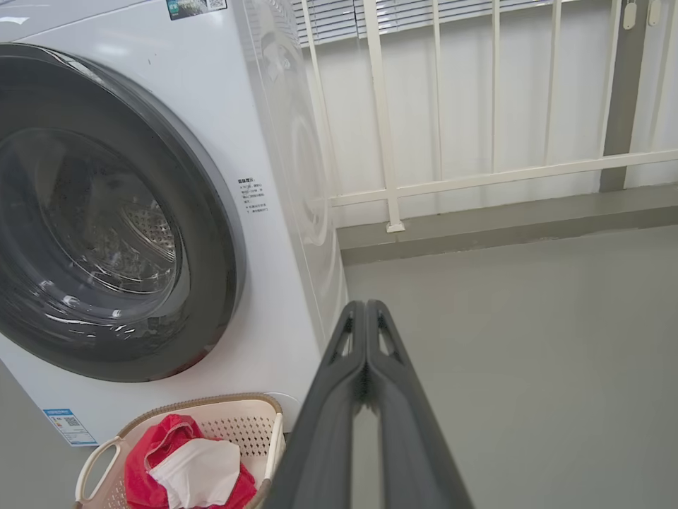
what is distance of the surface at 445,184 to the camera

about 125.7 centimetres

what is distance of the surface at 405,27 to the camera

about 109.6 centimetres

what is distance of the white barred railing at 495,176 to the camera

about 124.5 centimetres

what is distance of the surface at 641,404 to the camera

about 56.0 centimetres

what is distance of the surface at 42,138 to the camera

about 46.4 centimetres

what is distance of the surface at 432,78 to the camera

about 118.7 centimetres

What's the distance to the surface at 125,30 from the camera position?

about 39.3 centimetres

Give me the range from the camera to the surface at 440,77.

about 116.1 centimetres

